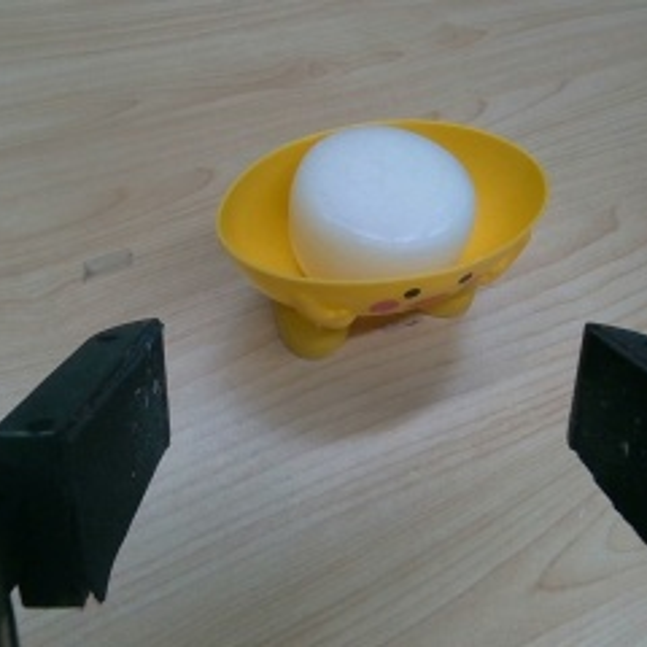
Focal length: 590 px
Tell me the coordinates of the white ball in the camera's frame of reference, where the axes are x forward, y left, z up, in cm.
[19.4, -2.3, 4.3]
